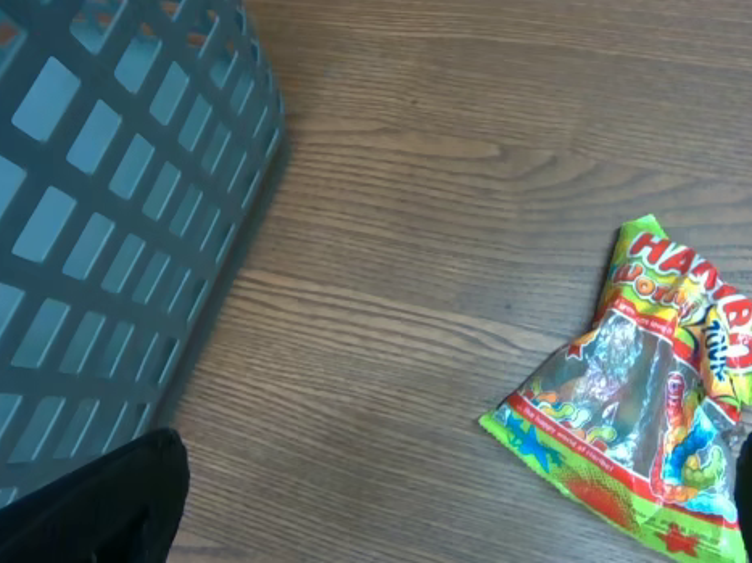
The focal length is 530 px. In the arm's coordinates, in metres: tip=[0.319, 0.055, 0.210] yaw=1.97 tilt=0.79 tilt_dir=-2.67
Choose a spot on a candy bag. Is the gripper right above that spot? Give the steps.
Candy bag: pixel (619, 420)
Spot straight below the gripper: (481, 458)
Offset right in the picture ≈ 0.072 m
Offset up in the picture ≈ 0.019 m
Picture right, in the arm's axes = (cos(yaw), sin(yaw)) = (cos(1.97), sin(1.97)) = (-0.389, 0.921)
Picture up, in the arm's axes = (-sin(yaw), cos(yaw)) = (-0.921, -0.389)
Move = offset right · picture right + offset up · picture up = 0.072 · (-0.389, 0.921) + 0.019 · (-0.921, -0.389) = (-0.046, 0.059) m
Target = tip + move = (0.319, 0.055) + (-0.046, 0.059) = (0.273, 0.114) m
Distance to move = √((-0.046)² + 0.059²) = 0.075 m
Lined up (within 0.02 m)? 0.075 ≥ 0.02, so no
